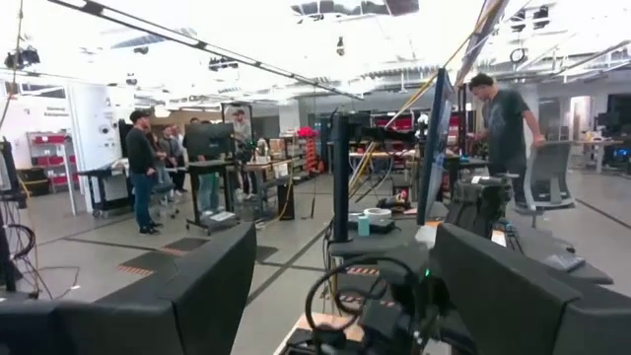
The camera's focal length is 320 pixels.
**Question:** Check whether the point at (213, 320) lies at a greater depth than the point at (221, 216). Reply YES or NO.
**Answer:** NO

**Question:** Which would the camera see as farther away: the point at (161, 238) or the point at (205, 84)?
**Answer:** point at (205, 84)

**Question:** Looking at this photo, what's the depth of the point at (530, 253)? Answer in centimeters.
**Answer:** 101

